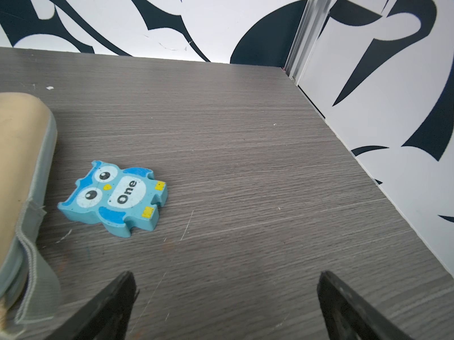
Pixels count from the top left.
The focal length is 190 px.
(1) What is the fingertip distance to the blue owl block @ (x=115, y=197)? Report lengths in cm. Use a full sentence.
Solution: The blue owl block @ (x=115, y=197) lies roughly 11.1 centimetres from the fingertips.
